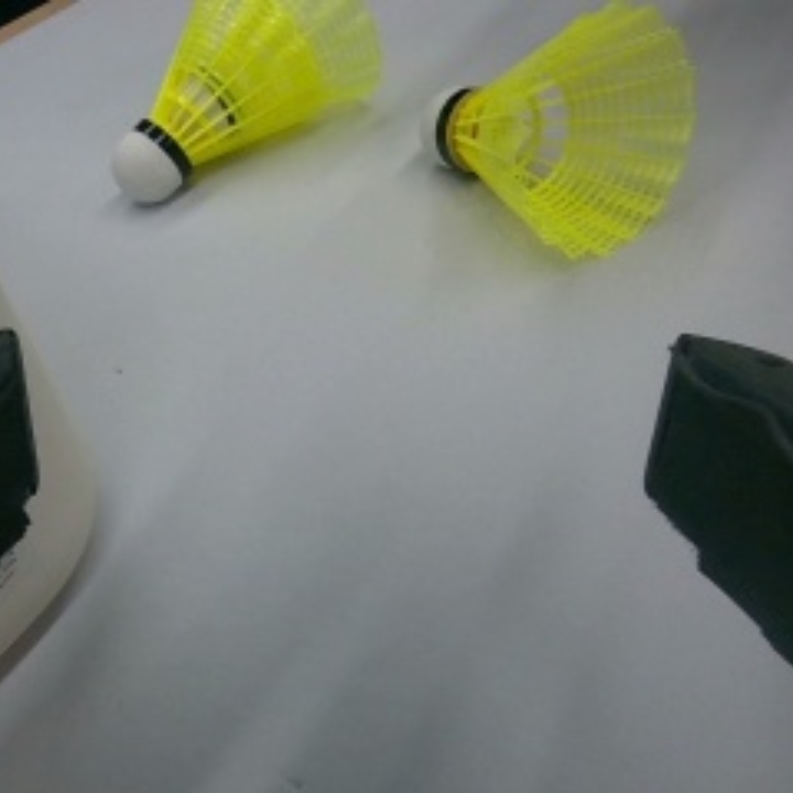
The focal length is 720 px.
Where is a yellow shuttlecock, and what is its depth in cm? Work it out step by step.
Pixel: (569, 133)
Endpoints: (532, 56), (633, 237)
Size in the image = sqrt((633 - 532)^2 + (237 - 56)^2) = 207 px
True size ≈ 6.2 cm
Distance from the camera = focal length * true size / size in the image = 720 * 6.2 / 207 = 21.6 cm
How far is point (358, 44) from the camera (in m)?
0.282
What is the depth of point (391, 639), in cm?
14.2
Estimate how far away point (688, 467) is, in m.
0.083
